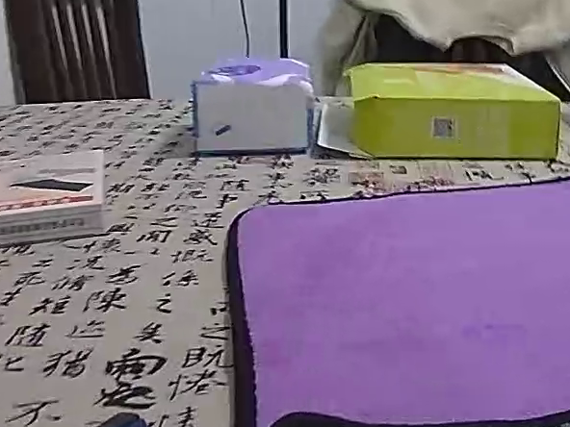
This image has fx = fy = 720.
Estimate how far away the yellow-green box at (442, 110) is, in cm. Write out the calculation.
Actual span ≈ 16.8 cm
Edges: (354, 109), (560, 113)
Span in pixels = √((560 − 354)² + (113 − 109)²) = 206 px
Depth = focal length × actual span / span in pixels = 720 × 16.8 / 206 = 58.7 cm
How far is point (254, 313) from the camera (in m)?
0.31
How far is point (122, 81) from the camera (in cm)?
124.1
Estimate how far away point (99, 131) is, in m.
0.69
